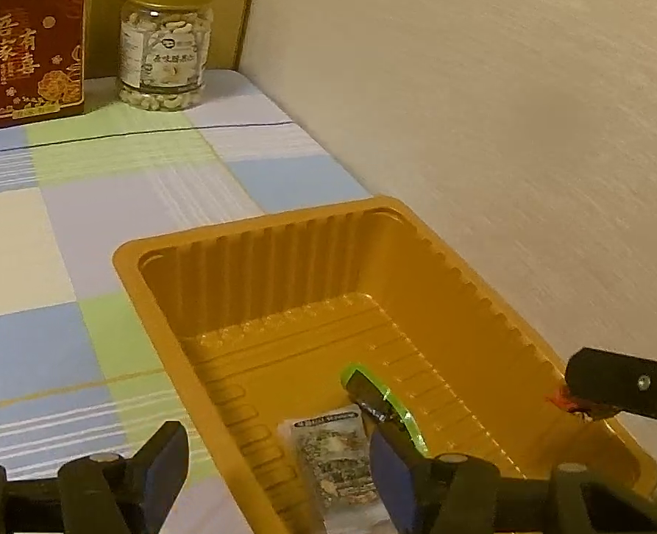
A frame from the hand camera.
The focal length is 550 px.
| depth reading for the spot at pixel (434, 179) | 18 inches |
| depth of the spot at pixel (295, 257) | 14 inches |
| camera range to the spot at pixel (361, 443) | 11 inches |
